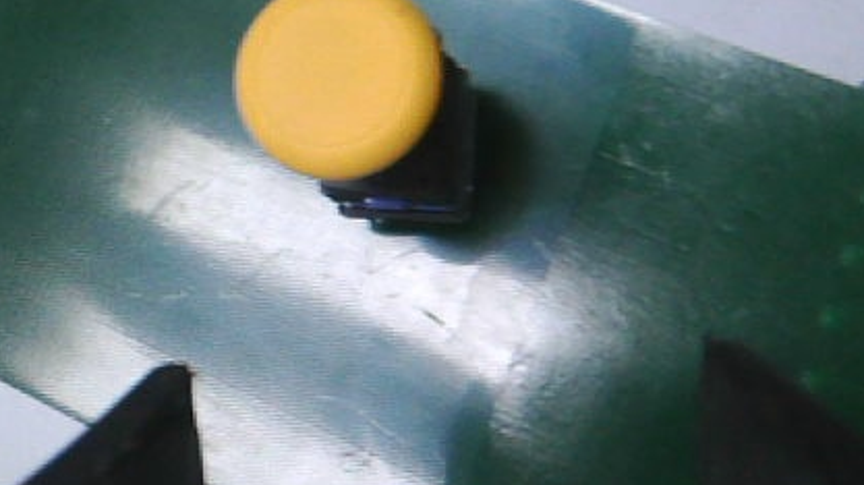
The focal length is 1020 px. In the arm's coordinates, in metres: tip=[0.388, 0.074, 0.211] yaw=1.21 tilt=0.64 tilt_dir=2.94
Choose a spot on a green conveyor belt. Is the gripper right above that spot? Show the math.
Green conveyor belt: pixel (23, 177)
Spot straight below the gripper: (526, 433)
Gap right in the picture ≈ -0.131 m
Gap up in the picture ≈ 0.068 m
Picture right, in the arm's axes = (cos(yaw), sin(yaw)) = (cos(1.21), sin(1.21)) = (0.353, 0.936)
Picture up, in the arm's axes = (-sin(yaw), cos(yaw)) = (-0.936, 0.353)
Move = gap right · picture right + gap up · picture up = -0.131 · (0.353, 0.936) + 0.068 · (-0.936, 0.353) = (-0.110, -0.099) m
New position = tip + move = (0.388, 0.074) + (-0.110, -0.099) = (0.278, -0.025) m
Distance to move = √((-0.110)² + (-0.099)²) = 0.148 m
Lined up (within 0.02 m)? 0.148 ≥ 0.02, so no
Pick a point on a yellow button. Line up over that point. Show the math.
Yellow button: pixel (336, 73)
Spot straight below the gripper: (526, 433)
Gap right in the picture ≈ -0.022 m
Gap up in the picture ≈ 0.057 m
Picture right, in the arm's axes = (cos(yaw), sin(yaw)) = (cos(1.21), sin(1.21)) = (0.353, 0.936)
Picture up, in the arm's axes = (-sin(yaw), cos(yaw)) = (-0.936, 0.353)
Move = gap right · picture right + gap up · picture up = -0.022 · (0.353, 0.936) + 0.057 · (-0.936, 0.353) = (-0.061, 0.000) m
New position = tip + move = (0.388, 0.074) + (-0.061, 0.000) = (0.327, 0.074) m
Distance to move = √((-0.061)² + 0.000²) = 0.061 m
Lined up to begin with (within 0.02 m)? 0.061 ≥ 0.02, so no
